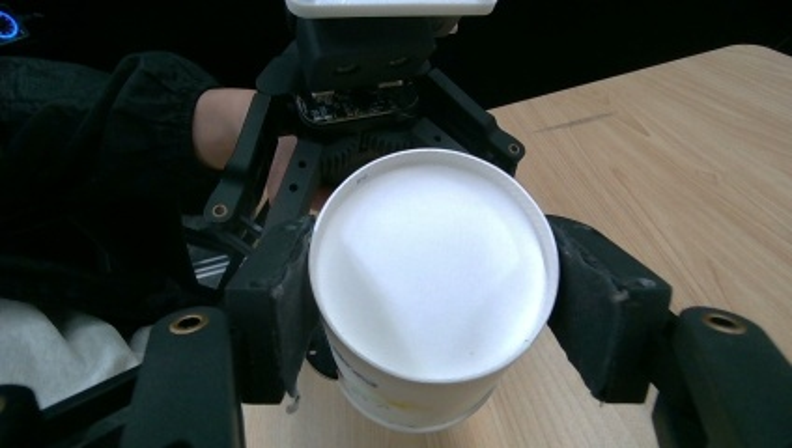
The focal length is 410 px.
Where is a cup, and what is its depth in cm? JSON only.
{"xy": [432, 256], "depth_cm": 8.7}
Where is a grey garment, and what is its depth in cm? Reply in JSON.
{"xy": [64, 350], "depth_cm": 26.7}
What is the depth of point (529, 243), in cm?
8.8
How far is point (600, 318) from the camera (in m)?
0.07
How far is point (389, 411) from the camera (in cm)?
9.4
